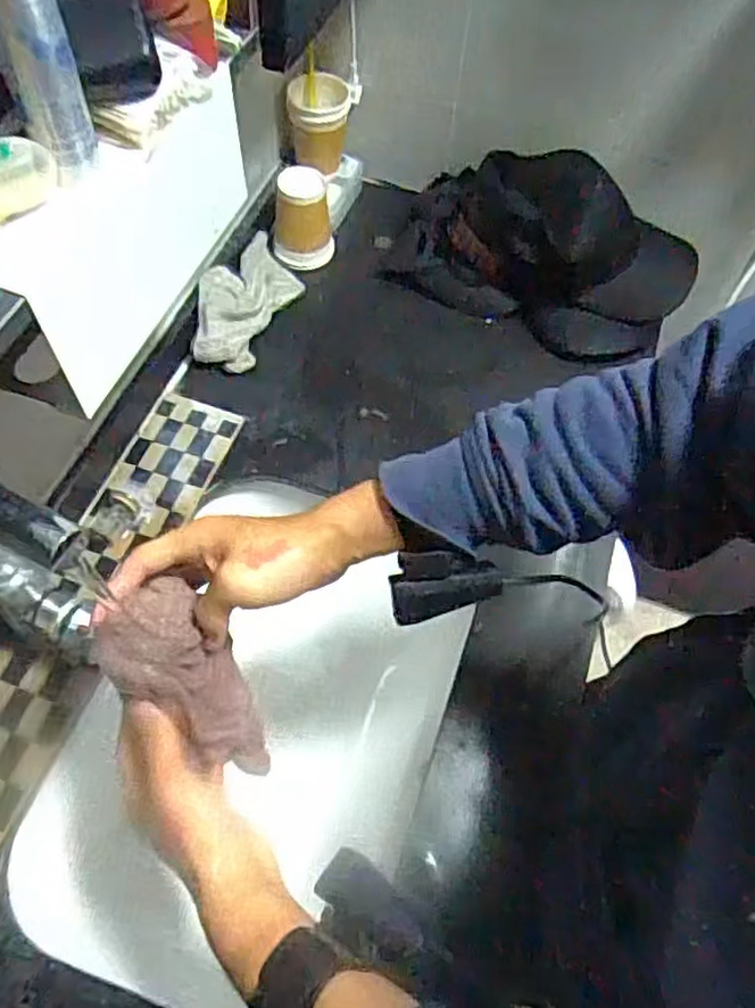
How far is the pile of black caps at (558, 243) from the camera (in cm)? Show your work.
Opposite edges: (426, 187), (679, 306)
Real span ≈ 32.1 cm
Apparent span = sqrt((679 - 426)^2 + (306 - 187)^2) = 280 px
Focal length ≈ 730 px
Distance = focal length * real span / apparent span = 730 * 32.1 / 280 = 83.7 cm
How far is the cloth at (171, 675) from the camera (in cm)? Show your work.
Opposite edges: (136, 588), (258, 775)
Real span ≈ 15.7 cm
Apparent span = sqrt((258 - 136)^2 + (775 - 588)^2) = 223 px
Distance = focal length * real span / apparent span = 730 * 15.7 / 223 = 51.4 cm
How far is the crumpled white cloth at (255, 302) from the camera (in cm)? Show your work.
Opposite edges: (268, 247), (193, 359)
Real span ≈ 15.2 cm
Apparent span = sqrt((268 - 193)^2 + (359 - 247)^2) = 135 px
Distance = focal length * real span / apparent span = 730 * 15.2 / 135 = 82.2 cm
